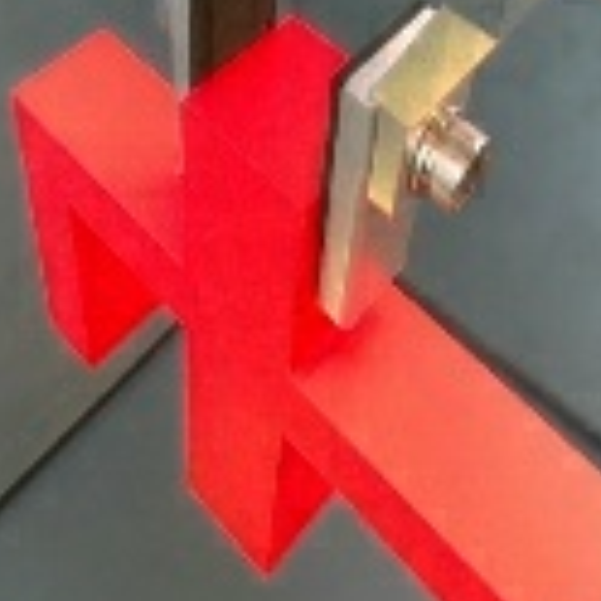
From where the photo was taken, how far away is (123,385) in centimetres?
48.4

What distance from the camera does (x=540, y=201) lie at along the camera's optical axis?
49.7 centimetres

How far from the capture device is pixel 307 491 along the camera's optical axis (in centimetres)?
20.2

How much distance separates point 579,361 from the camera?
480mm

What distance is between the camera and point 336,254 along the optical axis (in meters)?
0.133

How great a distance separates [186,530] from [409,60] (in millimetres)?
348

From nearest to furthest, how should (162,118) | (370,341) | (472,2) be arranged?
1. (472,2)
2. (370,341)
3. (162,118)

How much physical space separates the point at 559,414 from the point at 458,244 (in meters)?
0.105

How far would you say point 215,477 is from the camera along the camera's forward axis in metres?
0.201

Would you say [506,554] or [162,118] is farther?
[162,118]

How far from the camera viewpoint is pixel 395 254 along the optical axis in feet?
0.472

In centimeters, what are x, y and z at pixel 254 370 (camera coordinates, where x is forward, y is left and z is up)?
(16.3, 1.0, -1.1)

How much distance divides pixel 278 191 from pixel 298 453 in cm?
6.3

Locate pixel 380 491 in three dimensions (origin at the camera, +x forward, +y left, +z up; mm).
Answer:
(151, -16, -29)

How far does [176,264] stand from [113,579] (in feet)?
0.925

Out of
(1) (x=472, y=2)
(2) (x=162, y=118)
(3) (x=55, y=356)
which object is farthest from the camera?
(3) (x=55, y=356)

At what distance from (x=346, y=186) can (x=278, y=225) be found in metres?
0.018

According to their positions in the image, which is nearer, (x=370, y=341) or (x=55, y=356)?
(x=370, y=341)

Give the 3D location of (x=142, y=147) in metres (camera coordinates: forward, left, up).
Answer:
(0.189, 0.039, 0.028)

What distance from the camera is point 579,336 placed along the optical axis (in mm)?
481

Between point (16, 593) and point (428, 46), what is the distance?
0.368 m

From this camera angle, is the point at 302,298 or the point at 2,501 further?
the point at 2,501

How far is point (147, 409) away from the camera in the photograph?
475 mm
